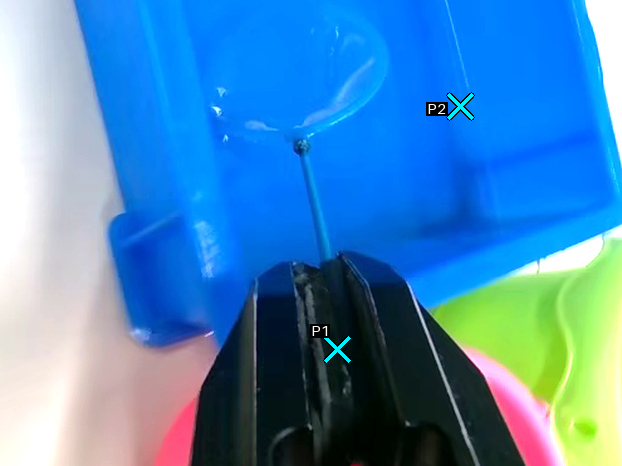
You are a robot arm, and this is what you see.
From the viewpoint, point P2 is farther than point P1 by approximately 7.1 inches.
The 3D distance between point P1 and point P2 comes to 8.3 inches.
